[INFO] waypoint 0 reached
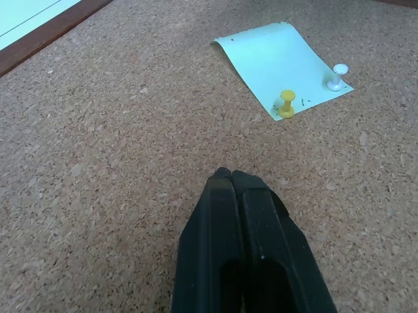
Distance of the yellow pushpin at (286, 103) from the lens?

~12.1 centimeters

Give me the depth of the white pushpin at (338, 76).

~13.3 centimeters

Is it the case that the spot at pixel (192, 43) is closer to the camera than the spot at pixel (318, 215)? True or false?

False

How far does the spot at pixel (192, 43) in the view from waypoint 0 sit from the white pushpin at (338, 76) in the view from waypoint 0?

~8.8 centimeters

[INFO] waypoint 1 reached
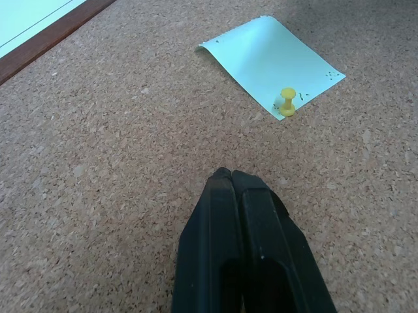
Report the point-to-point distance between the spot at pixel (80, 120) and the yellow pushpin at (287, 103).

~10.2 centimeters

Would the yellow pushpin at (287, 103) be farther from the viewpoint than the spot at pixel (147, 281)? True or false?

True

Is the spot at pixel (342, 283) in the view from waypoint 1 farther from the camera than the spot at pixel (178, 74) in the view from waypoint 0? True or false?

False

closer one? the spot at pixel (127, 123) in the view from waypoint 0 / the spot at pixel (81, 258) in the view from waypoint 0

The spot at pixel (81, 258) in the view from waypoint 0

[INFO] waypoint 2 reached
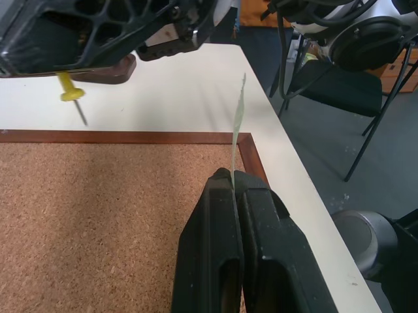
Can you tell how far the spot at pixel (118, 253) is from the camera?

~17.5 centimeters

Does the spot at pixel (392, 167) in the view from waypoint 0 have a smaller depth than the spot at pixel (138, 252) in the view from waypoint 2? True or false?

True

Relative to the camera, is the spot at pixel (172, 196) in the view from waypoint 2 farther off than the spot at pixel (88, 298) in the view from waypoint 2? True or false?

True

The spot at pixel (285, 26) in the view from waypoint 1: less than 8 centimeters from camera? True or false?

False

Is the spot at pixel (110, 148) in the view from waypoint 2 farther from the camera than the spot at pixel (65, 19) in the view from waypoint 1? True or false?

True

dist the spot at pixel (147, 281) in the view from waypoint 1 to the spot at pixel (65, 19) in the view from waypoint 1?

~18.3 centimeters

